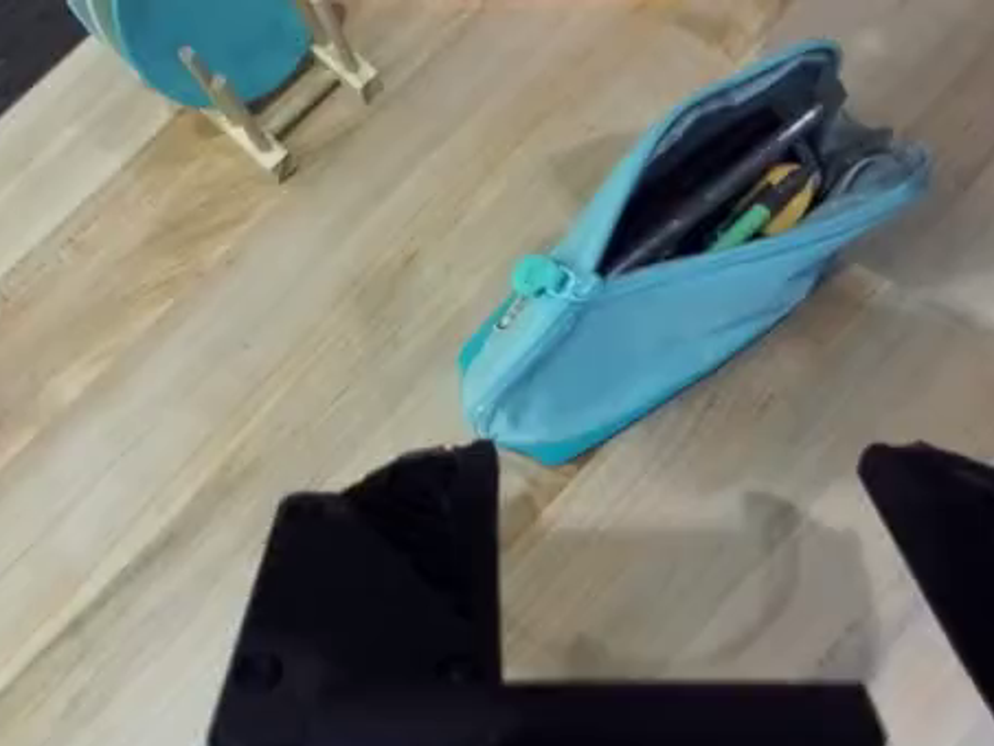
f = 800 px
- the light wooden stand at pixel (x=251, y=130) distance from lens (inches): 16.6
- est. length of the bag at pixel (x=602, y=338) (inches): 8.9
